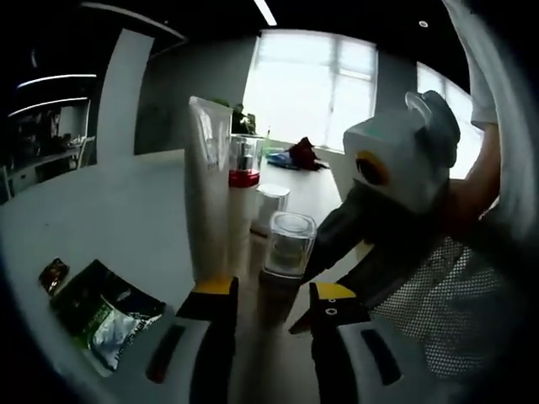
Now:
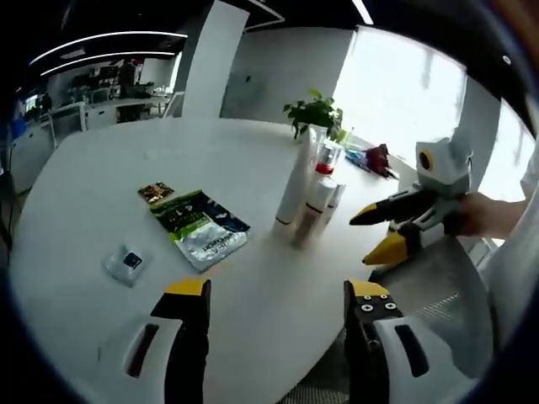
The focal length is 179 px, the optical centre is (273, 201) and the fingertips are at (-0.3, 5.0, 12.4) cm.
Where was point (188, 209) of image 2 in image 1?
[85, 296]
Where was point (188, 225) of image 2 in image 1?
[89, 323]
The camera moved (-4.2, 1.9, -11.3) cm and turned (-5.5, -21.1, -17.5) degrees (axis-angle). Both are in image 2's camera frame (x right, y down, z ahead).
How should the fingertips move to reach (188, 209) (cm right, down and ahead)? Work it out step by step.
In image 1: (85, 296)
Lens distortion: too large to triangulate
Depth by eye ≈ 28.8 cm
Right of the camera ≈ -14.8 cm
Down from the camera ≈ 1.4 cm
Offset = (right, down, depth) - fingertips = (-14.8, 1.4, 28.8) - (-0.3, 5.0, 12.4) = (-14.5, -3.6, 16.4) cm
Between the fingers? no
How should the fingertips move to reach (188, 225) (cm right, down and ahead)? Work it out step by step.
In image 1: (89, 323)
Lens distortion: too large to triangulate
Depth by eye ≈ 25.8 cm
Right of the camera ≈ -13.4 cm
Down from the camera ≈ 3.9 cm
Offset = (right, down, depth) - fingertips = (-13.4, 3.9, 25.8) - (-0.3, 5.0, 12.4) = (-13.1, -1.1, 13.4) cm
Between the fingers? no
